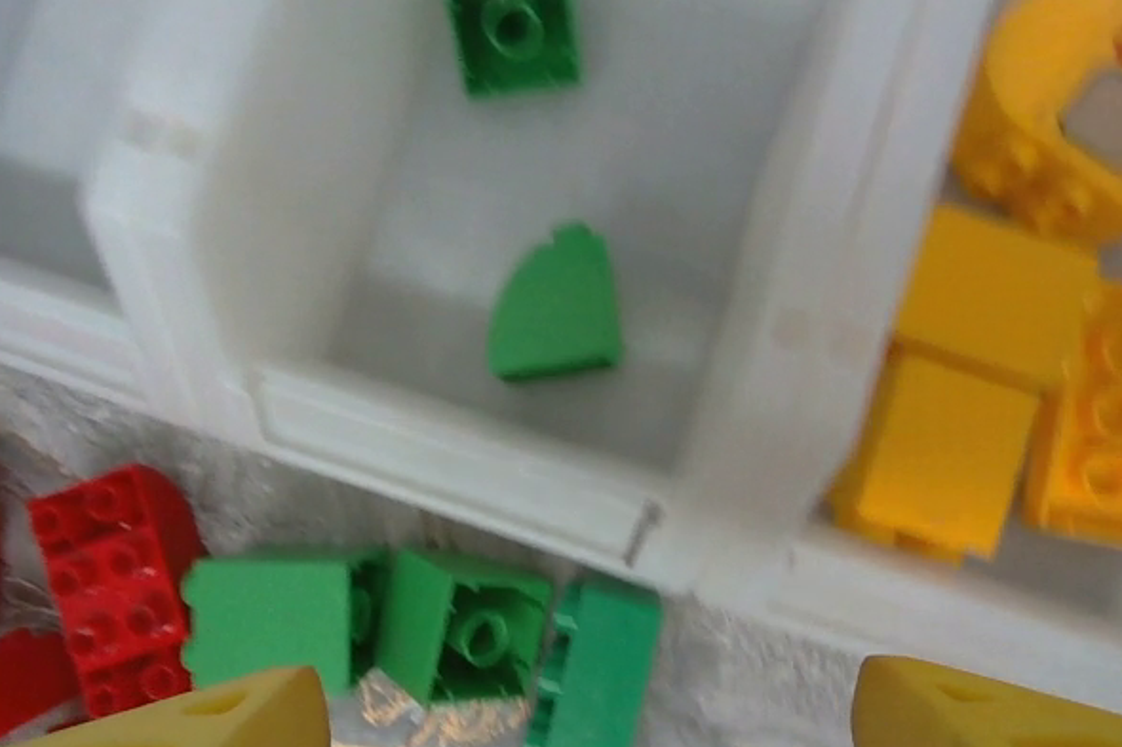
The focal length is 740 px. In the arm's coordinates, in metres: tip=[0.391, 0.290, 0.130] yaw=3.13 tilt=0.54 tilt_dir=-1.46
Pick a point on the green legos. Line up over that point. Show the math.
Green legos: at (447, 628)
Going straight down, the gripper lands at: (613, 603)
Error right in the picture: about -0.041 m
Error up in the picture: about -0.007 m
Picture right, in the arm's axes = (cos(yaw), sin(yaw)) = (cos(3.13), sin(3.13)) = (-1.000, 0.012)
Picture up, in the arm's axes = (-sin(yaw), cos(yaw)) = (-0.012, -1.000)
Move = error right * picture right + error up * picture up = -0.041 * (-1.000, 0.012) + (-0.007) * (-0.012, -1.000) = (0.041, 0.007) m
Goal = tip + move = (0.391, 0.290) + (0.041, 0.007) = (0.432, 0.297) m
Length of the move = sqrt(0.041^2 + 0.007^2) = 0.042 m
Lined up already (within 0.02 m)? 0.042 >= 0.02, so no
